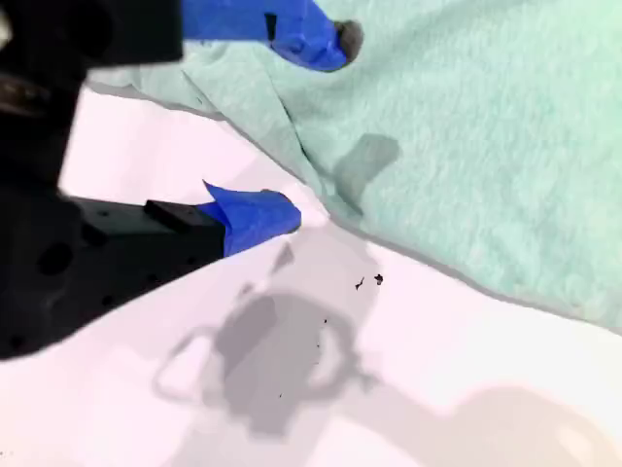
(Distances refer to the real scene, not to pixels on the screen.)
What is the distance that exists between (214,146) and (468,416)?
14.7 centimetres

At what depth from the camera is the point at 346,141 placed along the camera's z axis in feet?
0.502

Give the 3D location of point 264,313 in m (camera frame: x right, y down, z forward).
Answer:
(-0.026, 0.037, 0.160)

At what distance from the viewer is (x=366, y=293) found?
0.473 ft

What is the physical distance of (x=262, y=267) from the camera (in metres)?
0.164

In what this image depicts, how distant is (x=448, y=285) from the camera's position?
0.134m

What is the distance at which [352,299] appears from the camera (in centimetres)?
14.6

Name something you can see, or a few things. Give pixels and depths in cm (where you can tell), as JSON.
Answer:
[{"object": "bench", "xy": [437, 390], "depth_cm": 12.8}, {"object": "tshirt", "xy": [486, 146]}]

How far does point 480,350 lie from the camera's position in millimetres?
126

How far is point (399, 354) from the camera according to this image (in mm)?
135

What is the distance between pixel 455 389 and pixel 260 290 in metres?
0.078

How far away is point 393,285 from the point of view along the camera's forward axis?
5.54 inches

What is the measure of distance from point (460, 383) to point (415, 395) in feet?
0.047

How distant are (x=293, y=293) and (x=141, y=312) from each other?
75 mm

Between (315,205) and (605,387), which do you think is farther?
(315,205)

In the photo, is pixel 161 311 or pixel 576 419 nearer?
pixel 576 419

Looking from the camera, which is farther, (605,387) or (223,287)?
(223,287)

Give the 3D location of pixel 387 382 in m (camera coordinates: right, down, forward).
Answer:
(0.017, 0.055, 0.135)
